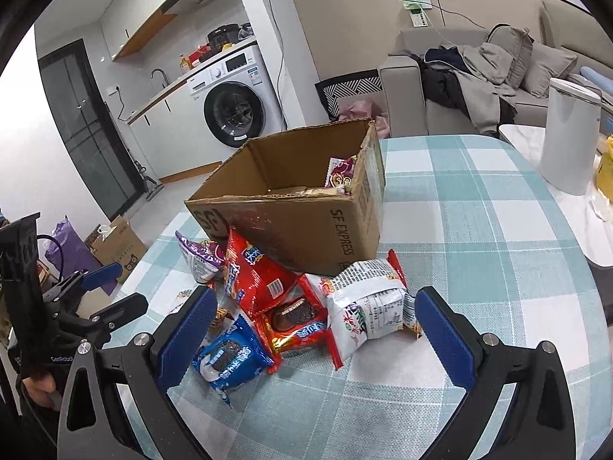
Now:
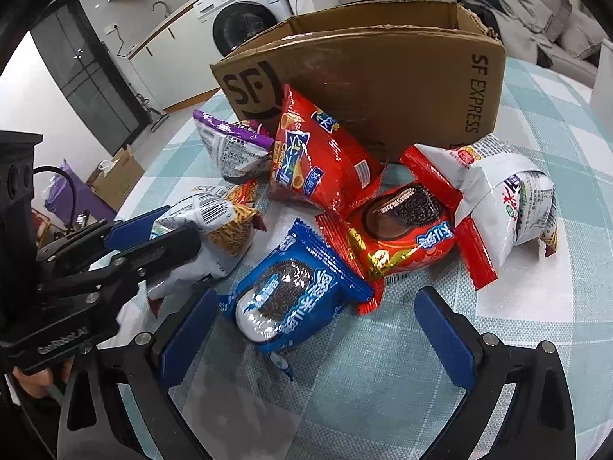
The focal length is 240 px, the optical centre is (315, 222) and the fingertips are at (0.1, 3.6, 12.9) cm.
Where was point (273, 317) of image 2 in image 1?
[219, 369]
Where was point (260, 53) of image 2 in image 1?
[212, 203]
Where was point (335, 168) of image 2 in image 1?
[253, 289]
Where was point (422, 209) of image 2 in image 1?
[304, 313]
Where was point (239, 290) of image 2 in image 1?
[203, 354]
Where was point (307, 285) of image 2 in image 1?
[237, 354]
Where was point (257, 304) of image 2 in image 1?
[211, 362]
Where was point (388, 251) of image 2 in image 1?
[279, 338]
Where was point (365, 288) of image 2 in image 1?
[270, 358]
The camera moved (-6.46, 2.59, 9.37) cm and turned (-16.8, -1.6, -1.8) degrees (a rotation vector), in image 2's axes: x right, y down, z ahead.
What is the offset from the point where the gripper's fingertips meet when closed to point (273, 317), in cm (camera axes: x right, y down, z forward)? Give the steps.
In image 1: (219, 369)
Lens distortion: too large to triangulate
Depth by eye ≈ 11.4 cm
Right of the camera ≈ -2.1 cm
Down from the camera ≈ 4.8 cm
From the fingertips = (right, down, depth) − fingertips = (-2.1, 4.8, 11.4) − (0.1, 3.6, 12.9) = (-2.2, 1.2, -1.5) cm
Between the fingers? maybe
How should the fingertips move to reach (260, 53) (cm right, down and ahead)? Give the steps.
In image 1: (212, 203)
Lens distortion: too large to triangulate
Depth by eye ≈ 13.6 cm
Right of the camera ≈ -3.9 cm
Down from the camera ≈ -11.9 cm
From the fingertips = (right, down, depth) − fingertips = (-3.9, -11.9, 13.6) − (0.1, 3.6, 12.9) = (-4.0, -15.5, 0.7) cm
Between the fingers? no
